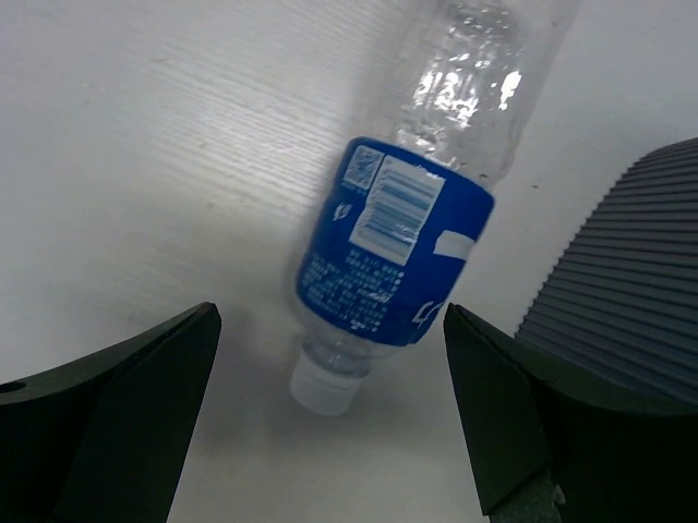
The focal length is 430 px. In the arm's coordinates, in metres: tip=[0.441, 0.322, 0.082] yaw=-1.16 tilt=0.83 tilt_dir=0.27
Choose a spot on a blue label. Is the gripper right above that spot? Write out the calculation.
Blue label: pixel (393, 263)
Going straight down, the gripper lands at: (328, 310)
Gap right in the picture ≈ 0.022 m
Gap up in the picture ≈ 0.019 m
Picture right, in the arm's axes = (cos(yaw), sin(yaw)) = (cos(-1.16), sin(-1.16)) = (0.399, -0.917)
Picture up, in the arm's axes = (-sin(yaw), cos(yaw)) = (0.917, 0.399)
Move = gap right · picture right + gap up · picture up = 0.022 · (0.399, -0.917) + 0.019 · (0.917, 0.399) = (0.026, -0.013) m
New position = tip + move = (0.441, 0.322) + (0.026, -0.013) = (0.467, 0.309) m
Length of the move = √(0.026² + (-0.013)²) = 0.029 m
Lined up (within 0.02 m)? 0.029 ≥ 0.02, so no
